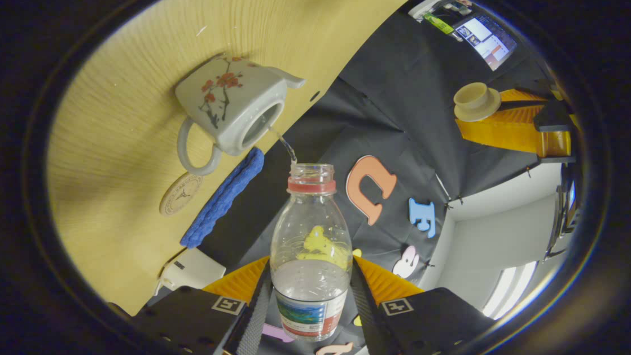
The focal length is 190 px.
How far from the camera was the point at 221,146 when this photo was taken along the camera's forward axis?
105 millimetres

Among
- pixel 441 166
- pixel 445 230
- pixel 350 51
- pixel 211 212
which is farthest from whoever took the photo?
pixel 445 230

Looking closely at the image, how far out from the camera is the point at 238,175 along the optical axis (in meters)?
0.445

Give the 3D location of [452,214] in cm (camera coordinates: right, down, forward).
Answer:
(226.8, 68.2, 229.6)

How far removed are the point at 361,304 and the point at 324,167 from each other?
3.90 inches

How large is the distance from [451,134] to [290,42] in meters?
1.180

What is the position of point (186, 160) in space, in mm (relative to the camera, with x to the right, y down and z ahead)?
(-100, -15, 114)

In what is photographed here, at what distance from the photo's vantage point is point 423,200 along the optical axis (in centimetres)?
121.4

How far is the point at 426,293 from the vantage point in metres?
0.062

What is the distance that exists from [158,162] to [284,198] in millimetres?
597

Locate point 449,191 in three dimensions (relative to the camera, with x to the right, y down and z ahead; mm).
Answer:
(1275, 150, 1374)

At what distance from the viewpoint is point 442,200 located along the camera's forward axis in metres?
1.406

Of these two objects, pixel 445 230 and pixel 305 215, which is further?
pixel 445 230

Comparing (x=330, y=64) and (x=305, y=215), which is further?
(x=330, y=64)

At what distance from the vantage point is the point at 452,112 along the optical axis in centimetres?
77.0

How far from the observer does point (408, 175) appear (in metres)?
1.122

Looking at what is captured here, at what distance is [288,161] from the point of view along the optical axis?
2.498 ft

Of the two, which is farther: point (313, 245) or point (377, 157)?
point (377, 157)

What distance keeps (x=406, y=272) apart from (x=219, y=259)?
1.140 m

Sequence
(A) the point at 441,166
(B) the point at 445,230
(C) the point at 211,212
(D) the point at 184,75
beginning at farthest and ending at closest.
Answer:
(B) the point at 445,230
(A) the point at 441,166
(C) the point at 211,212
(D) the point at 184,75

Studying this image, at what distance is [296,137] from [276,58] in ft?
1.942

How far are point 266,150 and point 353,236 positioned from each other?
1.960 ft

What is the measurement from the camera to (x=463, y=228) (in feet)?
7.542
